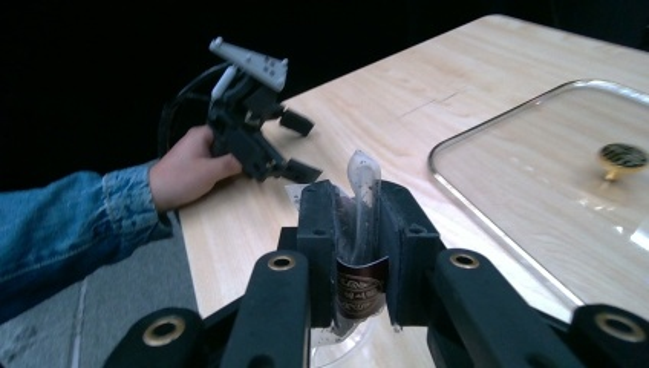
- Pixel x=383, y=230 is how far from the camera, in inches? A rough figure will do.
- approx. 4 inches
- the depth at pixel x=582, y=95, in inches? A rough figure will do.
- approx. 15 inches
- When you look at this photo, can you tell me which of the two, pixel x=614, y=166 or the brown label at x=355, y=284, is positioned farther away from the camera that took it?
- pixel x=614, y=166
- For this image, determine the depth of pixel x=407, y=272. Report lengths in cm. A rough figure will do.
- approx. 8 centimetres
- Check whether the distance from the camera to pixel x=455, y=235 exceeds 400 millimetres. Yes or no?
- no
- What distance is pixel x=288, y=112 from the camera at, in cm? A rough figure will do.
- approx. 42 centimetres
